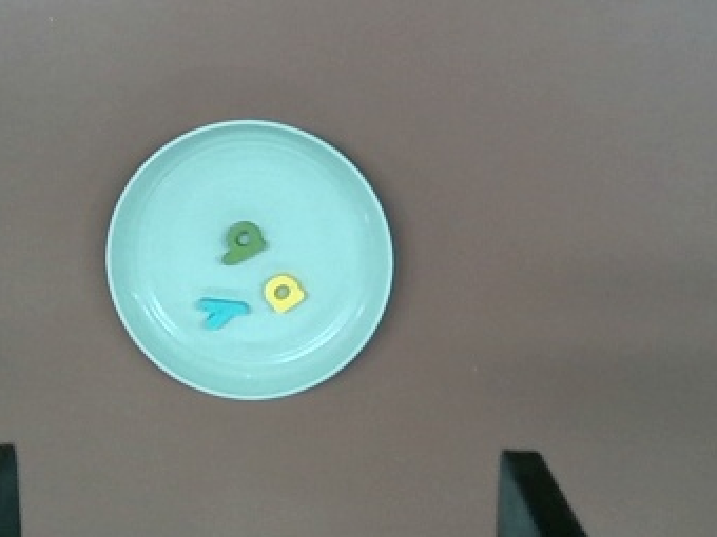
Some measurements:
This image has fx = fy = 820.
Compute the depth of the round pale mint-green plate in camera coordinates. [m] ~0.575 meters
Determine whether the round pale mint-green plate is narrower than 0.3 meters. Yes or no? yes
